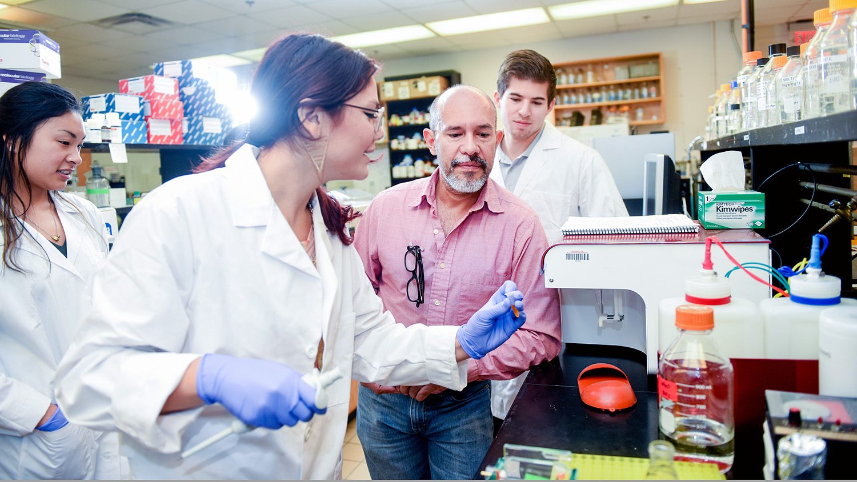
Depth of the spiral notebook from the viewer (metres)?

1.31

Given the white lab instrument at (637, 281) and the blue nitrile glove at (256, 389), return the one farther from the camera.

white lab instrument

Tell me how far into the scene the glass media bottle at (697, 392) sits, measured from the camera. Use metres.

0.98

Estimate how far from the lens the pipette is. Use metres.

0.94

